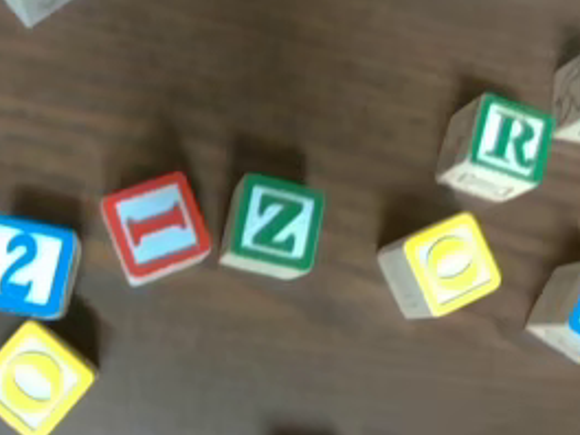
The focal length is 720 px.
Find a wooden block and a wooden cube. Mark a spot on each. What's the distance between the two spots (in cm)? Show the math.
Wooden block: at (34, 381), depth: about 23.3 cm
Wooden cube: at (438, 264), depth: about 25.6 cm
Difference across the image: about 14.4 cm
Depth difference = 25.6 - 23.3 = 2.3 cm
Total distance = sqrt(difference across the image^2 + depth difference^2) = sqrt(14.4^2 + 2.3^2) = 14.6 cm
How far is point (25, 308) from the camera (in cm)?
23.5
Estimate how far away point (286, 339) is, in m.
0.277
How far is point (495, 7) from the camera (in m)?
0.302
